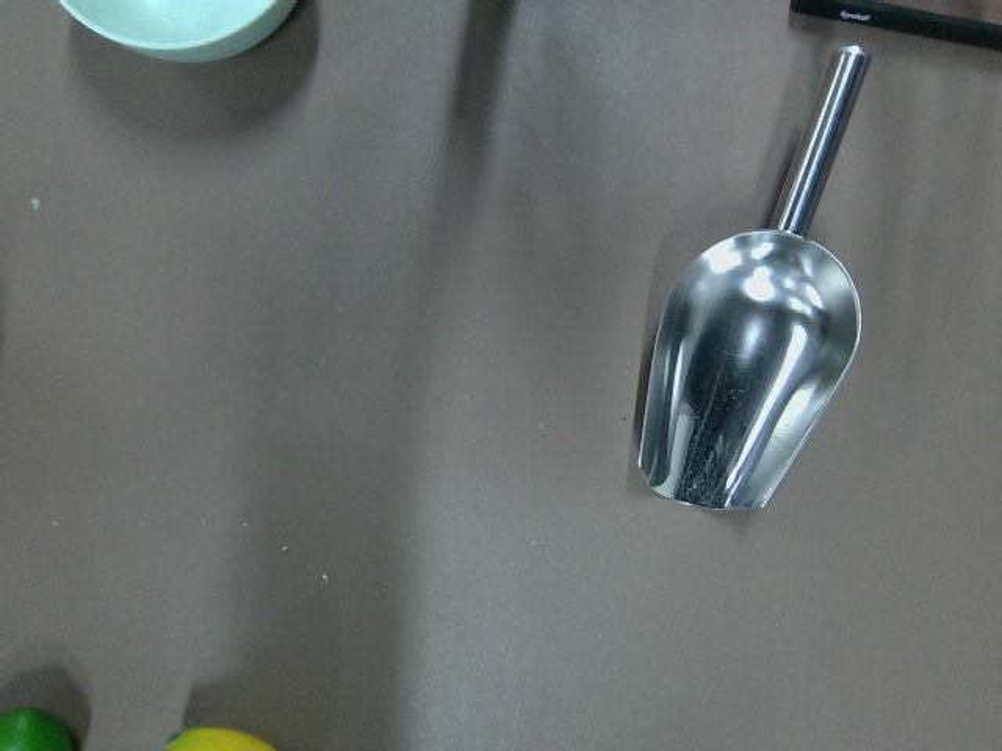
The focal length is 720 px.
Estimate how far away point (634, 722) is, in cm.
38.6
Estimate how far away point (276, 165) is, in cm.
39.3
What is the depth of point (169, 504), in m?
0.386
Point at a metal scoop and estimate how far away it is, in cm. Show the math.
Location: (756, 340)
Edge pixels: (713, 246), (860, 320)
Span in the image = √((860 − 713)² + (320 − 246)²) = 165 px
True span ≈ 8.0 cm
Depth = focal length × true span / span in the image = 720 × 8.0 / 165 = 34.9 cm
